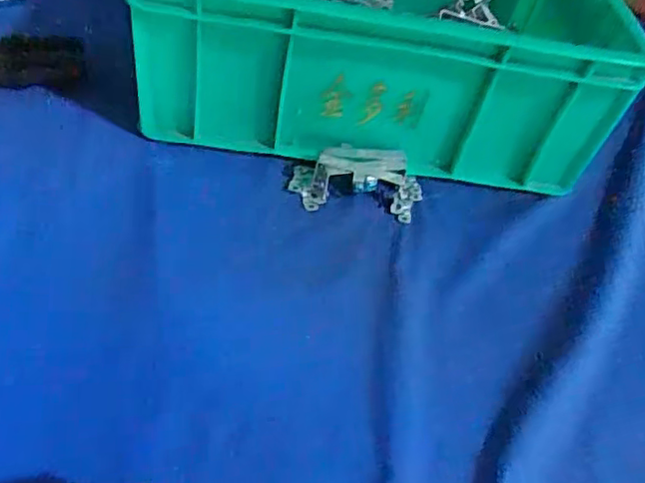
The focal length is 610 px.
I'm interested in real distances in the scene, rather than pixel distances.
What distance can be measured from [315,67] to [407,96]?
0.261ft

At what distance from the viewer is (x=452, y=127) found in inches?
20.47

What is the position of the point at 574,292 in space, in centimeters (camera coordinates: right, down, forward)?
(19.2, 3.9, 46.3)

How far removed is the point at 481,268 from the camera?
486mm

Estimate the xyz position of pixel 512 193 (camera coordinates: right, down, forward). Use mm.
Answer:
(171, -44, 548)

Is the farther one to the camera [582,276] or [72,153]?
[72,153]

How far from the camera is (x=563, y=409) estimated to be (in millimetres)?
392

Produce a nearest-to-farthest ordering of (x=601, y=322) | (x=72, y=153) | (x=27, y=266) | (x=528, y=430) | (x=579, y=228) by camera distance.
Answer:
(x=528, y=430) < (x=601, y=322) < (x=579, y=228) < (x=72, y=153) < (x=27, y=266)

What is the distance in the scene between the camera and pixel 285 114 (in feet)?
1.667

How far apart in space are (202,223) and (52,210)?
7.20 inches

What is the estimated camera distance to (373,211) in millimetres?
504

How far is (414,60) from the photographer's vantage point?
46.5 centimetres

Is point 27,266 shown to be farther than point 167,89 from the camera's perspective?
Yes

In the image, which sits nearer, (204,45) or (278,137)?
(204,45)

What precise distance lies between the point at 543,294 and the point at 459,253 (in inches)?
2.82

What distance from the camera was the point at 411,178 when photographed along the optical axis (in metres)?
0.533

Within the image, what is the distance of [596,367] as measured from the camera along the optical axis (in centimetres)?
41.6

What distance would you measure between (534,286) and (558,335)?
5.0cm

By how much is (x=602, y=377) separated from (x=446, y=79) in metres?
0.250

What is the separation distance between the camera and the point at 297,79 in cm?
48.1

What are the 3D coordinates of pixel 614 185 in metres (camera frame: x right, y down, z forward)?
(0.267, -0.052, 0.558)

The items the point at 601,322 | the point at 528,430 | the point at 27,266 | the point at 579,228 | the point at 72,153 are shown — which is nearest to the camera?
the point at 528,430
